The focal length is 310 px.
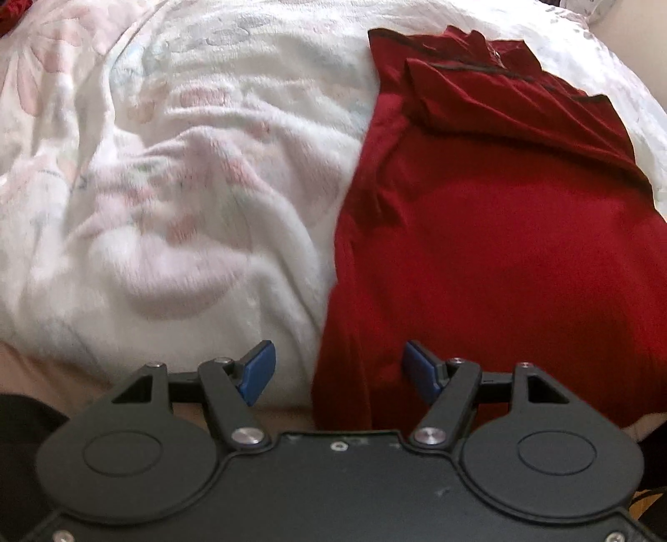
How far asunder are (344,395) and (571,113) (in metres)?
0.454

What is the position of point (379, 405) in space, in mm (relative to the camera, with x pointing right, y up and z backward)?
(19, -66, -145)

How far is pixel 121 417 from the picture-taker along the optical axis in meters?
0.057

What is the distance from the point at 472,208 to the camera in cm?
21.0

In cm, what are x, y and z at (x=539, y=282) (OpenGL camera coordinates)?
(13.1, -0.6, -17.7)

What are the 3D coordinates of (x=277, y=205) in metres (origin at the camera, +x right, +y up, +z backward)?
(-0.040, 0.042, -0.187)

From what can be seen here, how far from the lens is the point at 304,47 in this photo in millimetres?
324

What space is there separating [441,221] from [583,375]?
0.146 meters

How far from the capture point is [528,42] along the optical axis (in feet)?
1.500

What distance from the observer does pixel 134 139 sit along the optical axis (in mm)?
264

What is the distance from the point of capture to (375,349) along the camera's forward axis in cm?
15.2

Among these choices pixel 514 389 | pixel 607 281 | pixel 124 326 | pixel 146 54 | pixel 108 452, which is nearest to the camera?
pixel 108 452

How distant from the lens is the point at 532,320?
163 millimetres

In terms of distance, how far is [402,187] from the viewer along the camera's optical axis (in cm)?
21.5

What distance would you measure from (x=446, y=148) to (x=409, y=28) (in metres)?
0.331

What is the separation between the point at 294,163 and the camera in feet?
0.712

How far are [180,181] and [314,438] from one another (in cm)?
20.9

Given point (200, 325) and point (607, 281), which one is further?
point (607, 281)

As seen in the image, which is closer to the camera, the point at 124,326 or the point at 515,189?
the point at 124,326

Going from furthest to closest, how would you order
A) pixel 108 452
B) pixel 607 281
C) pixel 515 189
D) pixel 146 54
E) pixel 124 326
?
pixel 146 54, pixel 515 189, pixel 607 281, pixel 124 326, pixel 108 452

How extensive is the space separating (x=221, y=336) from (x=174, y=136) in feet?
0.721

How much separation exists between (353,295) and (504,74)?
1.247 feet

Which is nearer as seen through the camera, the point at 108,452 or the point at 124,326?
the point at 108,452
